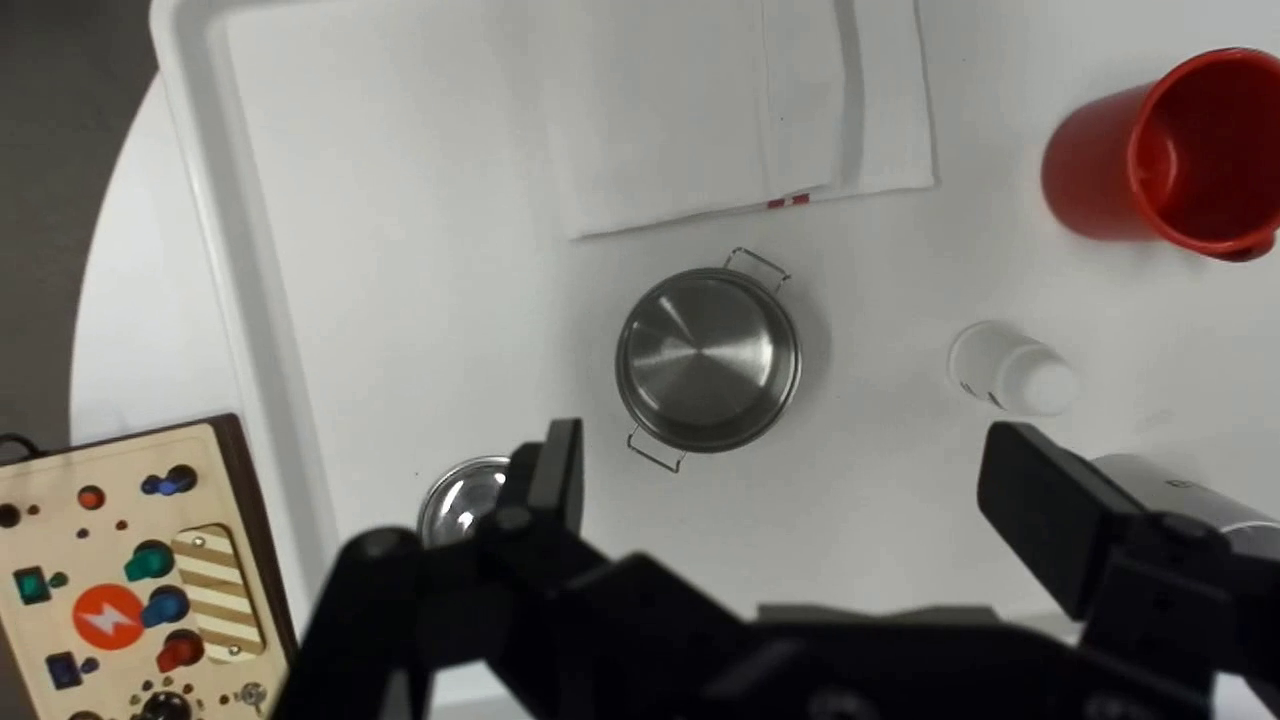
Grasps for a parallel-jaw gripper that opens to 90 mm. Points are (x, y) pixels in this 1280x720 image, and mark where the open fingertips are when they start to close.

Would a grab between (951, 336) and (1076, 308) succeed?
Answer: No

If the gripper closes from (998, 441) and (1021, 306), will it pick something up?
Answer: Yes

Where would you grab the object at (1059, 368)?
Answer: [[1018, 327], [1023, 421]]

